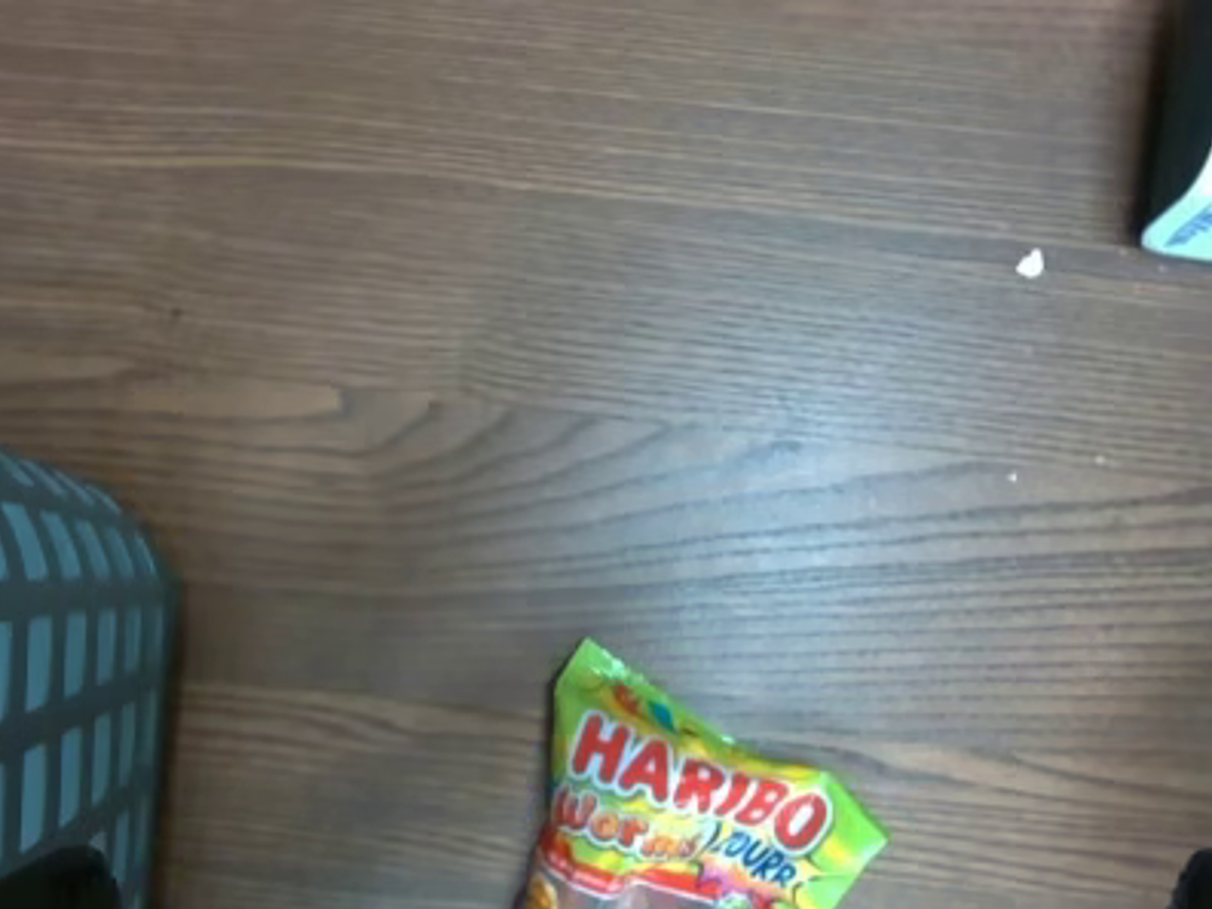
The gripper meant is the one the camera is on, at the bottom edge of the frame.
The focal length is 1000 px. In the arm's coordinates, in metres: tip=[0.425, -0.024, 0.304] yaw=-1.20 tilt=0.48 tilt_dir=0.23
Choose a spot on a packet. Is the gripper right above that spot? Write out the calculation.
Packet: at (708, 843)
Going straight down, the gripper lands at: (576, 652)
Gap right in the picture ≈ 0.050 m
Gap up in the picture ≈ -0.069 m
Picture right, in the arm's axes = (cos(yaw), sin(yaw)) = (cos(-1.20), sin(-1.20)) = (0.362, -0.932)
Picture up, in the arm's axes = (-sin(yaw), cos(yaw)) = (0.932, 0.362)
Move = gap right × picture right + gap up × picture up = 0.050 × (0.362, -0.932) + (-0.069) × (0.932, 0.362) = (-0.046, -0.072) m
Target = tip + move = (0.425, -0.024) + (-0.046, -0.072) = (0.379, -0.096) m
Distance to move = √((-0.046)² + (-0.072)²) = 0.085 m
Lined up (within 0.02 m)? 0.085 ≥ 0.02, so no
